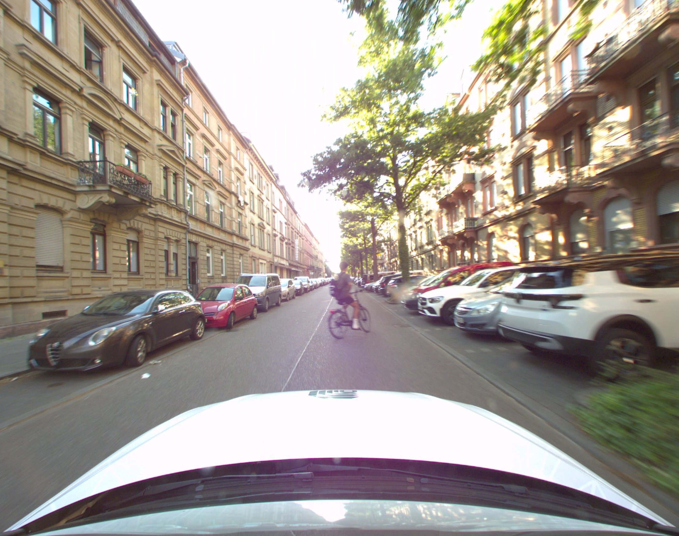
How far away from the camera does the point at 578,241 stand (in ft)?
46.8

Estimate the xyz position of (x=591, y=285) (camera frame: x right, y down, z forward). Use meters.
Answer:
(3.42, 0.25, 4.17)

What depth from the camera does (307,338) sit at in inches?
292

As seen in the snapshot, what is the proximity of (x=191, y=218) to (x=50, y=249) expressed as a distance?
9.23 meters

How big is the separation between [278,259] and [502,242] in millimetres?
30571

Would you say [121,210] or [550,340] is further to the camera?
[121,210]

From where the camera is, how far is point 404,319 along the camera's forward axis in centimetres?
1056

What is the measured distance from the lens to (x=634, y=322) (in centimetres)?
411

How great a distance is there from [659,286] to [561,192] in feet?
36.5

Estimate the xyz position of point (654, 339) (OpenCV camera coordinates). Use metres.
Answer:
(3.98, 0.90, 3.90)

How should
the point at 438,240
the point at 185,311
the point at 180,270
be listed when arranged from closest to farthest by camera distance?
the point at 185,311
the point at 180,270
the point at 438,240

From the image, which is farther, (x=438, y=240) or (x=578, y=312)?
(x=438, y=240)

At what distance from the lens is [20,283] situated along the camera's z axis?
27.1 feet

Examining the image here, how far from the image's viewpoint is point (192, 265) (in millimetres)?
19048

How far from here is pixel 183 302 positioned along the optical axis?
7.44 meters

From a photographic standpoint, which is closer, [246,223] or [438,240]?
[246,223]

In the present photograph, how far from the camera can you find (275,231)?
1644 inches

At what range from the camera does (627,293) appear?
4.10 m

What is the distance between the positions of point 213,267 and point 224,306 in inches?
508

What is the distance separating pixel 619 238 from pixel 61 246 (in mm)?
20540

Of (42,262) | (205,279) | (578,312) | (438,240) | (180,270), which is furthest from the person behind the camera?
(438,240)

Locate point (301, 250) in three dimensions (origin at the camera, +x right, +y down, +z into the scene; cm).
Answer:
(-886, -385, 6706)

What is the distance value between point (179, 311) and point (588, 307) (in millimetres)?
7895
